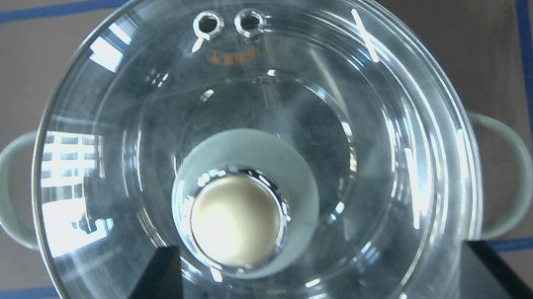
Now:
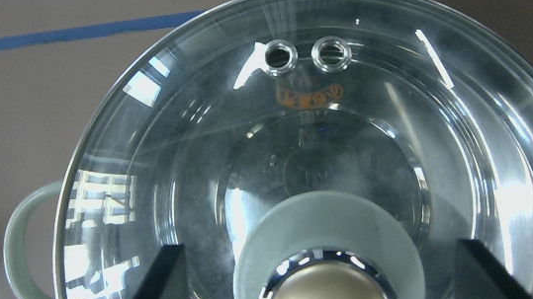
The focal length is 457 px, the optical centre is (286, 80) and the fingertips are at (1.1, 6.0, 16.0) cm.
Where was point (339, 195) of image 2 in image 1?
[254, 132]
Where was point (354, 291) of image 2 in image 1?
[257, 198]
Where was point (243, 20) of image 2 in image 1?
out of view
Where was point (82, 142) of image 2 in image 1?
[50, 104]
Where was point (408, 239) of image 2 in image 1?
[307, 167]
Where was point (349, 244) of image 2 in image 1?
[258, 165]
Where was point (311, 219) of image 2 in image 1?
[231, 147]
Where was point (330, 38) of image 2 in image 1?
[249, 9]
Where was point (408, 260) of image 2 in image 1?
[305, 182]
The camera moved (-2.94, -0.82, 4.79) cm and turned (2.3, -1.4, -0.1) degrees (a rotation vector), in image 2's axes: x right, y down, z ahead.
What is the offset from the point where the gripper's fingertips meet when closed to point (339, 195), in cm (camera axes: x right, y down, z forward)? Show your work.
Same point in image 1: (254, 132)
Lens distortion: small
With the camera's turn undone = (254, 132) rotated by (-2.3, 1.4, 0.1) degrees = (265, 151)
Parallax in x = 265 - 339 = -74 px
Pixels from centre = 265 - 286 = -21 px
Depth = (focal length * move right - pixels from centre * move ahead) / parallax = (457 * (-2.94) - (-21) * 4.79) / (-74) = (-1343.58 - (-100.59)) / (-74) = -1242.99 / (-74) = 16.8 cm
Right of the camera = (x - centre x) * depth / focal length = (339 - 286) * 16.8 / 457 = 1.9 cm
Down from the camera = (y - centre y) * depth / focal length = (195 - 80) * 16.8 / 457 = 4.2 cm
Offset = (right, down, depth) - fingertips = (1.9, 4.2, 16.8) - (1.1, 6.0, 16.0) = (0.8, -1.8, 0.8) cm
Between the fingers? maybe
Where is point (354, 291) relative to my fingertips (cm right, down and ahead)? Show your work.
Same point in image 1: (257, 198)
Lens distortion: small
With the camera's turn undone = (257, 198) rotated by (-2.3, 1.4, 0.1) degrees = (268, 218)
Parallax in x = 268 - 354 = -86 px
Pixels from centre = 268 - 286 = -18 px
Depth = (focal length * move right - pixels from centre * move ahead) / parallax = (457 * (-2.94) - (-18) * 4.79) / (-86) = (-1343.58 - (-86.22)) / (-86) = -1257.36 / (-86) = 14.6 cm
Right of the camera = (x - centre x) * depth / focal length = (354 - 286) * 14.6 / 457 = 2.2 cm
Down from the camera = (y - centre y) * depth / focal length = (291 - 80) * 14.6 / 457 = 6.7 cm
Offset = (right, down, depth) - fingertips = (2.2, 6.7, 14.6) - (1.1, 6.0, 16.0) = (1.1, 0.7, -1.4) cm
Between the fingers? yes
